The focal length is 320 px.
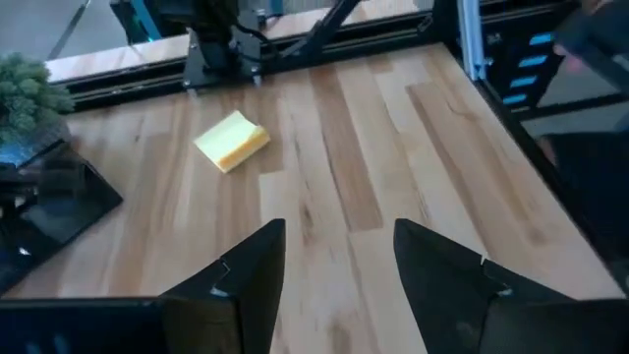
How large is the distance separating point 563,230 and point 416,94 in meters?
0.249

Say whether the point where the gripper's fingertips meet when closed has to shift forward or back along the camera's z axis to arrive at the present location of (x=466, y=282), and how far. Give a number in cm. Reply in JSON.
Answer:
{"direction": "back", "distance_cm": 4.3}

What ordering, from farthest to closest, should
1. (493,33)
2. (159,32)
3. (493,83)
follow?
(159,32)
(493,83)
(493,33)

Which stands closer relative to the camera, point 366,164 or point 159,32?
point 366,164

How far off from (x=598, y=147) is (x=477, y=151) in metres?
0.358

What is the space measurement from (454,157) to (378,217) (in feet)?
0.414

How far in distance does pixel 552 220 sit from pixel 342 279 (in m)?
0.225

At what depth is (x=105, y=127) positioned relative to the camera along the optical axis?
500mm

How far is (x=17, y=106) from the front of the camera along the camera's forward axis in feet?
1.281

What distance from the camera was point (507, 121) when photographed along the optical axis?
40.9 centimetres

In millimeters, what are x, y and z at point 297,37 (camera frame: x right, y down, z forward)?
(-34, -243, 544)

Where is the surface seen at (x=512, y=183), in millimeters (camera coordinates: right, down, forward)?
(220, 4, 356)

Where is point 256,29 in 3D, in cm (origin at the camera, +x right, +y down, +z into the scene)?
(-10.2, -25.1, 53.1)

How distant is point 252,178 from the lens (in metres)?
0.403

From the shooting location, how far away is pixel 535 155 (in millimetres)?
373

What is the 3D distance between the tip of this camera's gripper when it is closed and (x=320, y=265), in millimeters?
227

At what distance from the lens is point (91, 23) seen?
2.669 metres

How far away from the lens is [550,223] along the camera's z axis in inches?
12.71

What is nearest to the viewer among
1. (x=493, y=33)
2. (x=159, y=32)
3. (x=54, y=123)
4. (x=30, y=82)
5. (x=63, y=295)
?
(x=63, y=295)

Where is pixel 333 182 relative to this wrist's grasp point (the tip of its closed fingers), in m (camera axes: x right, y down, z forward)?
(0.010, -0.016, 0.276)

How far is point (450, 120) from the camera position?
423 mm

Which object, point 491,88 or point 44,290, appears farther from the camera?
point 491,88

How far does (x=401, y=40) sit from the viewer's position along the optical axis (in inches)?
20.53

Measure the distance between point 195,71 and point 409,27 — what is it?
14.51 inches

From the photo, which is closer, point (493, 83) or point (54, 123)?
point (54, 123)

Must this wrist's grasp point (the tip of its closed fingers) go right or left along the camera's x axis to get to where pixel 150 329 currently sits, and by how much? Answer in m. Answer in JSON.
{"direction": "left", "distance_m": 0.028}

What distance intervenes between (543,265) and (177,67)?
587mm
